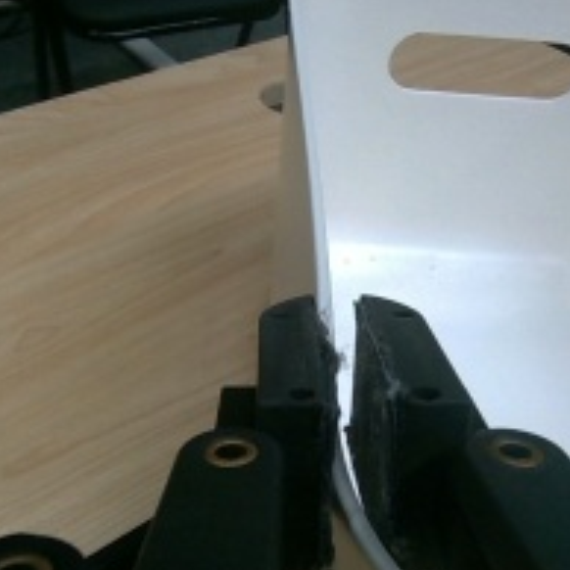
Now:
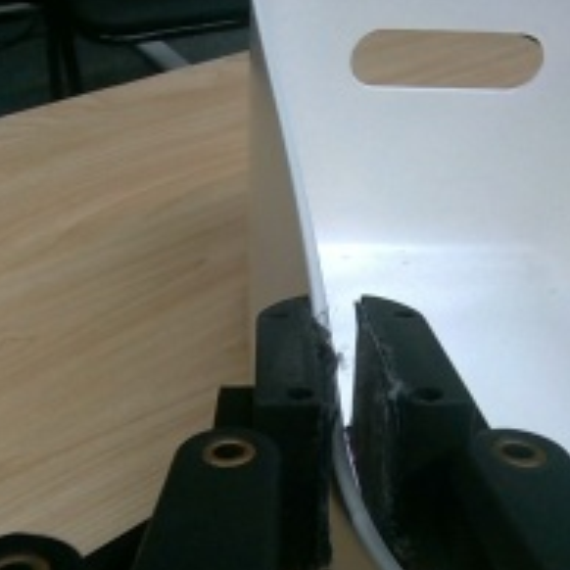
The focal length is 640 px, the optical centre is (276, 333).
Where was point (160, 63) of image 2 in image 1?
[145, 60]
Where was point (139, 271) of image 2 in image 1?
[157, 262]
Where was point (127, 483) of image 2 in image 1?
[160, 466]
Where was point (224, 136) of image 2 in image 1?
[232, 129]
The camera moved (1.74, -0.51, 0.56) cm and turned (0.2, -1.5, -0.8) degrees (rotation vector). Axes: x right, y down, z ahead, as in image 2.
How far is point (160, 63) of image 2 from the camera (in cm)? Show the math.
Same point in image 1: (145, 60)
Lens distortion: small
With the camera's turn undone = (145, 60) rotated by (-0.2, 1.5, 0.8) degrees = (166, 62)
Parallax in x = 166 − 160 = 6 px, too small to triangulate
Estimated depth ≈ 171.5 cm
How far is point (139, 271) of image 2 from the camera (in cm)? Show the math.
Same point in image 1: (157, 262)
Lens distortion: small
With the camera's turn undone = (157, 262) rotated by (-0.2, 1.5, 0.8) degrees = (175, 263)
Parallax in x = 175 − 139 = 36 px
Pixels from centre = 175 − 276 = -101 px
Depth = (focal length × move right − pixels from centre × move ahead) / parallax = (640 × 1.74 − (-101) × 0.56) / 36 = (1113.6 − (-56.56)) / 36 = 1170.16 / 36 = 32.5 cm
